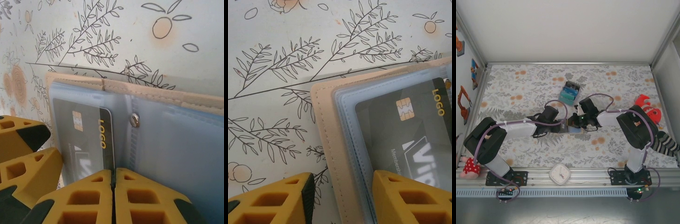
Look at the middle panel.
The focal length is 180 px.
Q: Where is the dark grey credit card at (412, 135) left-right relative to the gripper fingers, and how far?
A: 3.7cm right
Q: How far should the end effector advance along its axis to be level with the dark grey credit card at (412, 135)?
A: 1.4cm
